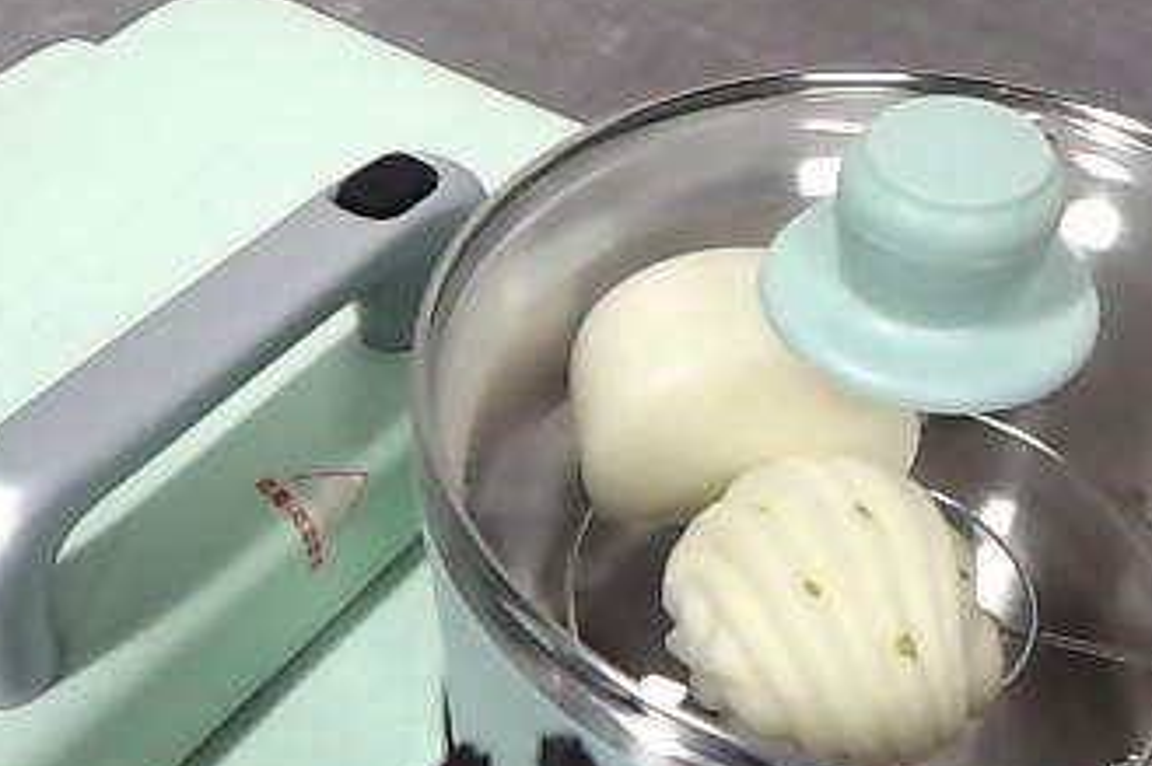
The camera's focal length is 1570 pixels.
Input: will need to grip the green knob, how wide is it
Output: 40mm
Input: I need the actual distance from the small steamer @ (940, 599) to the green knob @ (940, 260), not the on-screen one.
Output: 61mm
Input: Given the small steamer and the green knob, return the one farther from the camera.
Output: the small steamer
